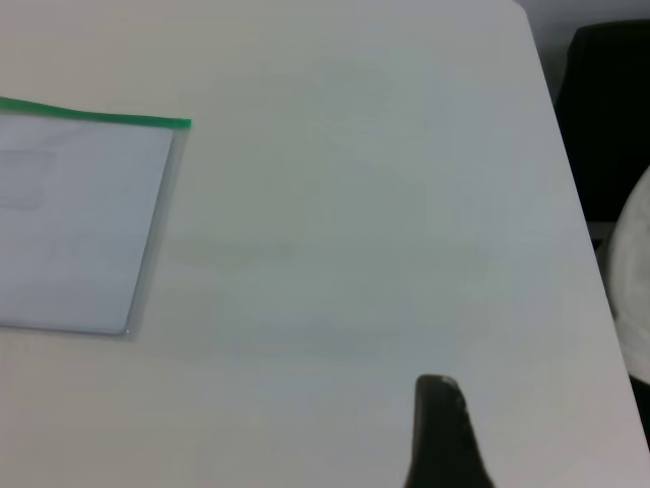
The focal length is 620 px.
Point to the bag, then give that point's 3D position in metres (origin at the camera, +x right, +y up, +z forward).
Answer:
(76,219), at (-0.208, 0.026, 0.534)

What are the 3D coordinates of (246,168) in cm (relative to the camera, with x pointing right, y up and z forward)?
(-6.9, 7.6, 58.1)

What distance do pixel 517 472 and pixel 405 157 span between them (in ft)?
0.984

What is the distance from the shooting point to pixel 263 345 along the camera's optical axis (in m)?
0.487

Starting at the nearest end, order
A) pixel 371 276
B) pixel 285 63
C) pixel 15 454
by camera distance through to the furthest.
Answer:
pixel 15 454 → pixel 371 276 → pixel 285 63

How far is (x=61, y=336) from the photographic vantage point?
47.9 centimetres

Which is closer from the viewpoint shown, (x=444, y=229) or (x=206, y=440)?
(x=206, y=440)

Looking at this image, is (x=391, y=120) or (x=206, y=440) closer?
(x=206, y=440)

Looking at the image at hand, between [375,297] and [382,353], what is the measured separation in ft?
0.164

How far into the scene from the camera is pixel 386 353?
491mm

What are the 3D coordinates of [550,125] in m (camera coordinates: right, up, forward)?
(0.238, 0.127, 0.641)

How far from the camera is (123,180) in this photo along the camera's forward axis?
560 millimetres

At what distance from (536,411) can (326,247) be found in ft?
0.699

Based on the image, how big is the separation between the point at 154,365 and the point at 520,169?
15.18 inches

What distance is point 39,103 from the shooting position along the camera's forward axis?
60.5cm

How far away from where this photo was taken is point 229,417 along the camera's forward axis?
455 mm

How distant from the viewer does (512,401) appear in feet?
1.570

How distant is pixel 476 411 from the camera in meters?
0.472
